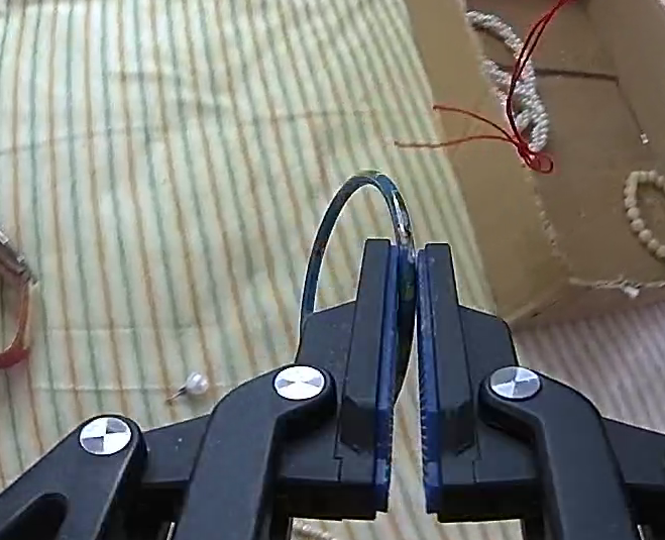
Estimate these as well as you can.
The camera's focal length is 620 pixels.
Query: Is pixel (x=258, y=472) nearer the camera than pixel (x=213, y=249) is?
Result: yes
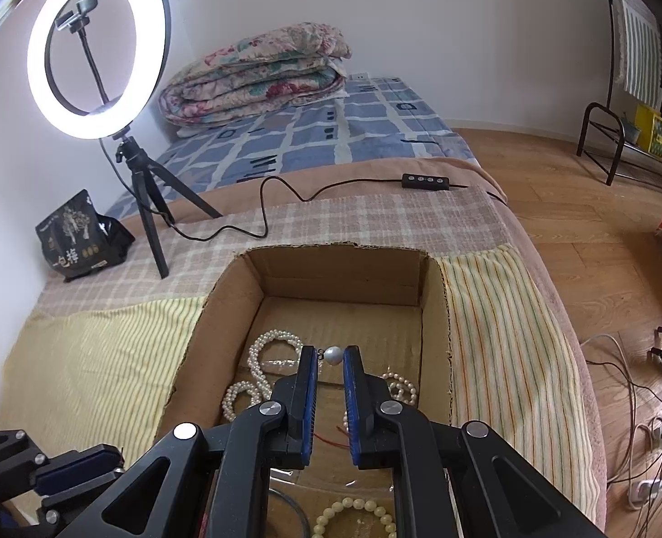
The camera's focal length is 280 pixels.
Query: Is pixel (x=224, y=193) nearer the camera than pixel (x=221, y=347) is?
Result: no
